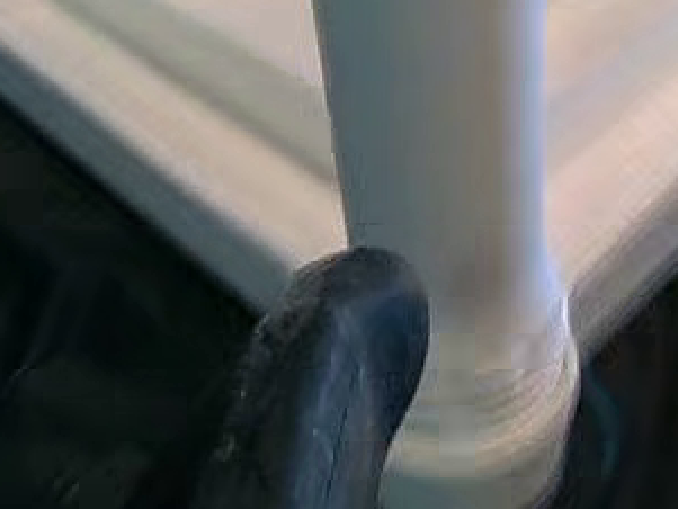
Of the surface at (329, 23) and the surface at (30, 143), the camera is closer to the surface at (329, 23).
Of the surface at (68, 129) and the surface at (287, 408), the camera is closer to the surface at (287, 408).
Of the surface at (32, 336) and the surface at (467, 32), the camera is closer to the surface at (467, 32).
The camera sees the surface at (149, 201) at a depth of 0.267 m.
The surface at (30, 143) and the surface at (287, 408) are 0.250 m apart.
